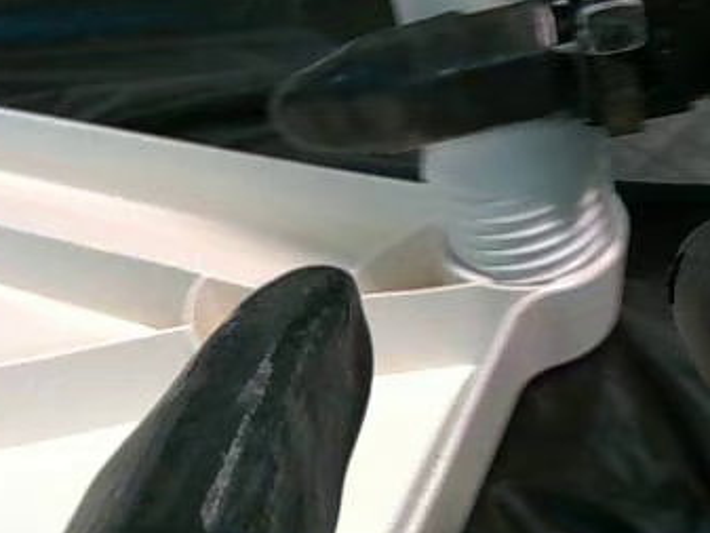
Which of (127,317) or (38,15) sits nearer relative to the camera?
(127,317)

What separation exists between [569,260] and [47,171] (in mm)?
182

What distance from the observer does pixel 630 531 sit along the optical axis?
19.8 cm

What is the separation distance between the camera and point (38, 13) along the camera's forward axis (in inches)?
16.30

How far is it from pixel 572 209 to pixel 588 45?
0.054 metres

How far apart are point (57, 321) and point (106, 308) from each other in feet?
0.048

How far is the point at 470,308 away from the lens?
0.214 metres

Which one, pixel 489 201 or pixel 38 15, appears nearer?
pixel 489 201

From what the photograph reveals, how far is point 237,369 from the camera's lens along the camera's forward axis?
75 mm

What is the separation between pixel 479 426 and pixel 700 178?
0.433ft

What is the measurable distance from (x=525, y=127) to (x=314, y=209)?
9.0 cm

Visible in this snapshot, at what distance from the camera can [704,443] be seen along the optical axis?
21.0 centimetres

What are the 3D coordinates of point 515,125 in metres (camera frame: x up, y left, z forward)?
(0.029, -0.033, 0.171)

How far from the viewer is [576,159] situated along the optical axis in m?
0.191

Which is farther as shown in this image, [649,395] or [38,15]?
[38,15]

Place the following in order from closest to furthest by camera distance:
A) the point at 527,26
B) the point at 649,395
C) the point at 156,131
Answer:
the point at 527,26 < the point at 649,395 < the point at 156,131

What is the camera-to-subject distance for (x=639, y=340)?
0.755 feet

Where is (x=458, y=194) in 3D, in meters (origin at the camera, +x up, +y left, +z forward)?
(0.017, -0.025, 0.200)

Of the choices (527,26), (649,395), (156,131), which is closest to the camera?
(527,26)

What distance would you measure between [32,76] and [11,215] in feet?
0.371

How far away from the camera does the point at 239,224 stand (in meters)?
0.272

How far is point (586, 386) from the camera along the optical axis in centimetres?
22.3

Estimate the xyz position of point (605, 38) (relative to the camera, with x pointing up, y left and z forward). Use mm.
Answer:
(42, -47, 152)
